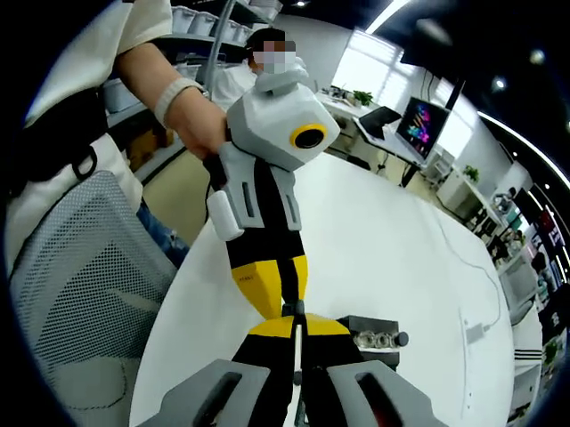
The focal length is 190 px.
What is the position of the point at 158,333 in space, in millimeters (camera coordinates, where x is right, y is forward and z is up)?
(-156, 149, -124)

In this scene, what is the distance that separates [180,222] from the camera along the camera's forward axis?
1077 mm

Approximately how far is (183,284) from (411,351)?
1.176 feet

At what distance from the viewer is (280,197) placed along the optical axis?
0.155 m

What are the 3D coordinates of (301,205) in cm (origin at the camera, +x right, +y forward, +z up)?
(1.4, 36.3, 3.8)

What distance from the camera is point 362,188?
0.491m

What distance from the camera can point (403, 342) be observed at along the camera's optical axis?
0.160m

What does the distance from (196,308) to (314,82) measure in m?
4.318

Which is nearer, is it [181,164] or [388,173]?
[181,164]

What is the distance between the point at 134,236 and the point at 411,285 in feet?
1.460

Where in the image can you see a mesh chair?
(81, 277)

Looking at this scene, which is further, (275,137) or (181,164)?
(181,164)

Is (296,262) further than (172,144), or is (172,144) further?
(172,144)

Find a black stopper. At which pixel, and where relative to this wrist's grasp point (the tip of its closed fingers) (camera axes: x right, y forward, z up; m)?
(403,338), offset (0.122, 0.038, -0.069)

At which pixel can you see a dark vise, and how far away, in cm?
(370,325), 18.9 cm

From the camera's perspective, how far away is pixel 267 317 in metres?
0.119

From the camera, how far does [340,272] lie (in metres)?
0.285

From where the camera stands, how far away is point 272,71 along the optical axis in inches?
3.56

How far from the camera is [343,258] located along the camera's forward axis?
0.306 metres

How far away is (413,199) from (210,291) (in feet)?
2.200

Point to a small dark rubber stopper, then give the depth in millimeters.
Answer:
[298, 310], 122 millimeters
